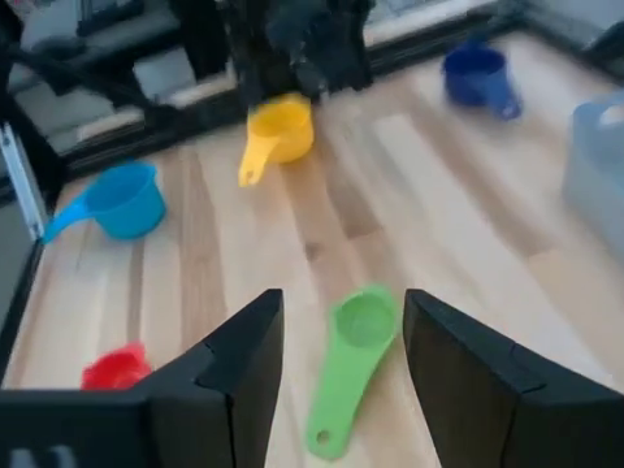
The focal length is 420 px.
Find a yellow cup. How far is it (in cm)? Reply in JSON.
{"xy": [281, 131], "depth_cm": 53.7}
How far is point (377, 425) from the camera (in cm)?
30.1
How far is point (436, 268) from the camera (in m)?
0.380
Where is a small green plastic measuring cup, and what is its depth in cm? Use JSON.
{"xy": [365, 317], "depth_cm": 34.5}
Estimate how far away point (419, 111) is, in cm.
54.6
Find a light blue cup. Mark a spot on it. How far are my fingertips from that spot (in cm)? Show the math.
Where the fingertips would meet: at (349, 309), depth ≈ 10.9 cm
Light blue cup: at (122, 202), depth ≈ 51.8 cm
Forward = object depth − fingertip depth = 51.8 − 10.9 = 40.9 cm
Right of the fingertips ≈ -23.9 cm
Down from the fingertips ≈ -6.2 cm
Distance = √(forward² + right² + down²) = √(40.9² + (-23.9)² + (-6.2)²) = 47.8 cm
